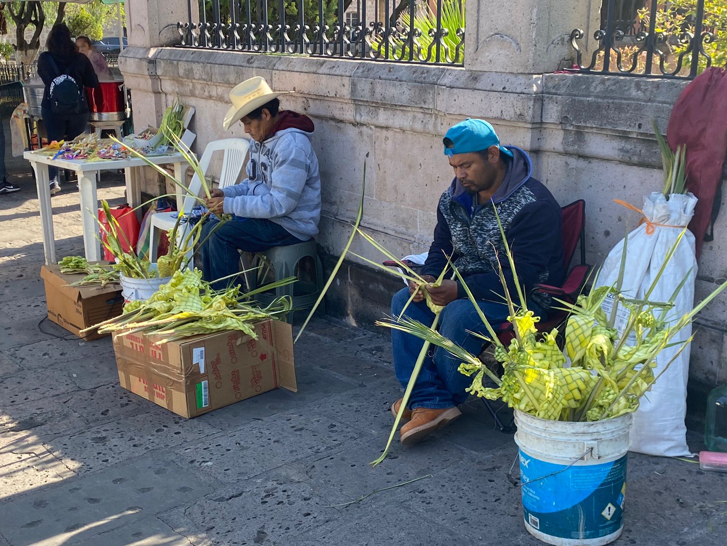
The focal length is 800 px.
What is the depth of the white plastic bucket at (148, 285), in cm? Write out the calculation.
Edge pixels: (121, 292), (171, 277)
Real size ≈ 29.7 cm
Size in pixels = sqrt((171 - 121)^2 + (292 - 277)^2) = 52 px
Distance = focal length * real size / size in pixels = 800 * 29.7 / 52 = 456.9 cm
